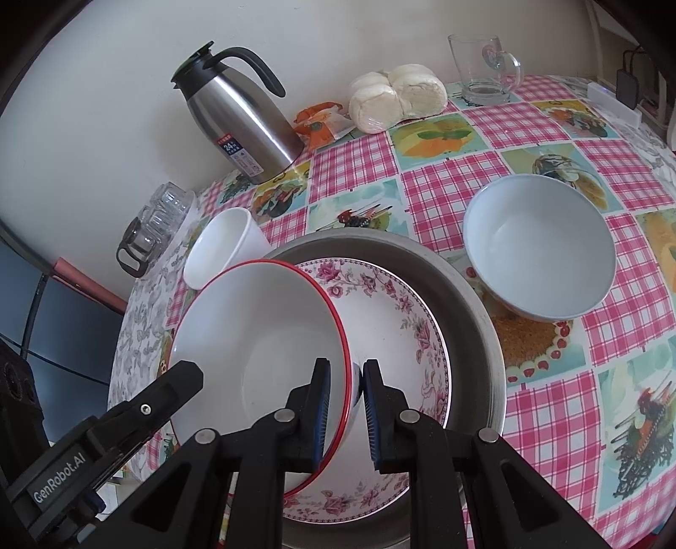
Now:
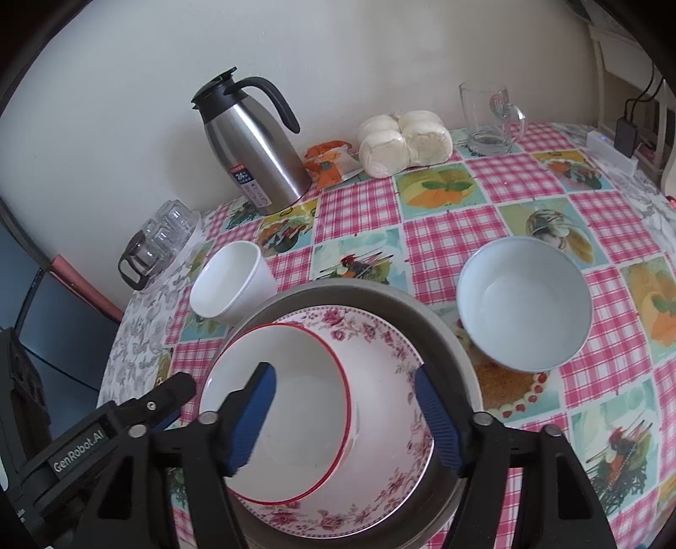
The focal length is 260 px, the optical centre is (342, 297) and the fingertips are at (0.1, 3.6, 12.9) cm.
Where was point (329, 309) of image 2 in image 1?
[323, 262]
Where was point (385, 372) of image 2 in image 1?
[390, 328]
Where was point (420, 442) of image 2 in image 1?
[433, 407]
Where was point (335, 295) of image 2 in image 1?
[329, 247]
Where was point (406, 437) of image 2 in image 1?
[417, 401]
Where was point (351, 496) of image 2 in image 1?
[357, 474]
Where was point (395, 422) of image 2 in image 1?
[403, 385]
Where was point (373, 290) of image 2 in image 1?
[371, 237]
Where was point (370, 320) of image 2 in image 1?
[369, 270]
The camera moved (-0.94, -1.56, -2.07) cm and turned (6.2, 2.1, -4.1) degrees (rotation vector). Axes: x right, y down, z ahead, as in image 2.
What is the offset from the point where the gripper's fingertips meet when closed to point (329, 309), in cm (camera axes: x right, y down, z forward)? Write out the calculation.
Same point in image 1: (323, 262)
Lens distortion: small
With the camera's turn undone = (323, 262) rotated by (-6.2, -2.1, 4.1) degrees = (315, 289)
Disparity in y = 289 − 309 = -20 px
Pixels from centre = 289 − 297 = -8 px
Depth = (focal length × move down − pixels from centre × move ahead) ÷ disparity = (260 × (-1.56) − (-8) × (-2.07)) ÷ (-20) = (-405.6 − 16.56) ÷ (-20) = -422.16 ÷ (-20) = 21.1 cm
Right of the camera = (x − centre x) × depth ÷ focal length = (329 − 342) × 21.1 ÷ 260 = -1.1 cm
Down from the camera = (y − centre y) × depth ÷ focal length = (309 − 297) × 21.1 ÷ 260 = 1.0 cm
Offset = (right, down, depth) − fingertips = (-1.1, 1.0, 21.1) − (0.1, 3.6, 12.9) = (-1.2, -2.6, 8.2) cm
Between the fingers? no
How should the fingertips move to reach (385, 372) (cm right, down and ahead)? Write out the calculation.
Same point in image 1: (390, 328)
Lens distortion: too large to triangulate
Estimated depth ≈ 18.7 cm
Right of the camera ≈ 3.2 cm
Down from the camera ≈ 5.6 cm
Offset = (right, down, depth) − fingertips = (3.2, 5.6, 18.7) − (0.1, 3.6, 12.9) = (3.1, 2.0, 5.8) cm
Between the fingers? no
